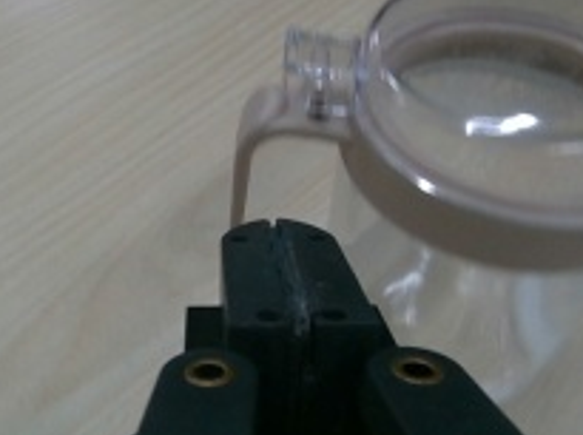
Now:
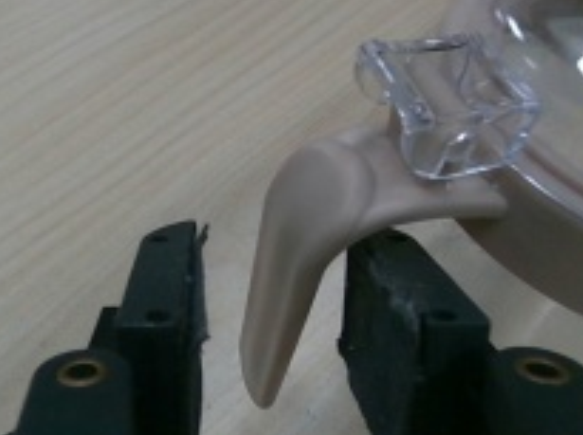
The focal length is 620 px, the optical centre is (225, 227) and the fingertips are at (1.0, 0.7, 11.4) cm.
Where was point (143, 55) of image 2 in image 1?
[128, 89]
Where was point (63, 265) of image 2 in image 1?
[61, 254]
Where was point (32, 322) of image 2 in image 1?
[36, 297]
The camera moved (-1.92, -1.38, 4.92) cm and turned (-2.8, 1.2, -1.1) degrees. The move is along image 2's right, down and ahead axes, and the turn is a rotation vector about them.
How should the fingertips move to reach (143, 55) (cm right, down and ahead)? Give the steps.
Same point in image 1: (128, 89)
Lens distortion: small
With the camera's turn undone = (128, 89) rotated by (2.8, -1.2, 1.1) degrees = (116, 54)
Parallax in x = 116 - 143 = -27 px
Pixels from centre = 116 - 225 = -109 px
Depth = (focal length * move right - pixels from centre * move ahead) / parallax = (620 * (-1.92) - (-109) * 4.92) / (-27) = (-1190.4 - (-536.28)) / (-27) = -654.12 / (-27) = 24.2 cm
Right of the camera = (x - centre x) * depth / focal length = (143 - 225) * 24.2 / 620 = -3.2 cm
Down from the camera = (y - centre y) * depth / focal length = (55 - 227) * 24.2 / 620 = -6.7 cm
From the fingertips = (right, down, depth) - fingertips = (-3.2, -6.7, 24.2) - (1.0, 0.7, 11.4) = (-4.2, -7.4, 12.8) cm
Would closing now pinch that exact spot? no
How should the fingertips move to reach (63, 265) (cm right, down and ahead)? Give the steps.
Same point in image 1: (61, 254)
Lens distortion: small
With the camera's turn undone = (61, 254) rotated by (2.8, -1.2, 1.1) degrees = (47, 220)
Parallax in y = 220 - 265 = -45 px
Pixels from centre = 220 - 227 = -7 px
Depth = (focal length * move down - pixels from centre * move ahead) / parallax = (620 * (-1.38) - (-7) * 4.92) / (-45) = (-855.6 - (-34.44)) / (-45) = -821.16 / (-45) = 18.2 cm
Right of the camera = (x - centre x) * depth / focal length = (63 - 225) * 18.2 / 620 = -4.8 cm
Down from the camera = (y - centre y) * depth / focal length = (265 - 227) * 18.2 / 620 = 1.1 cm
From the fingertips = (right, down, depth) - fingertips = (-4.8, 1.1, 18.2) - (1.0, 0.7, 11.4) = (-5.8, 0.4, 6.8) cm
Would closing now pinch that exact spot? no
